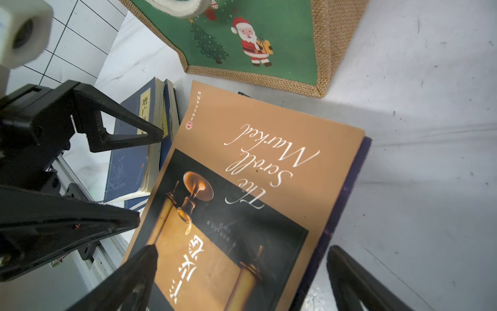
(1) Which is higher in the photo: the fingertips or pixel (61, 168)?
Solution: pixel (61, 168)
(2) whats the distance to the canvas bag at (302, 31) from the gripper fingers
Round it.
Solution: 17 cm
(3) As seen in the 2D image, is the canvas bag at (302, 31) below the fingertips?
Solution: no
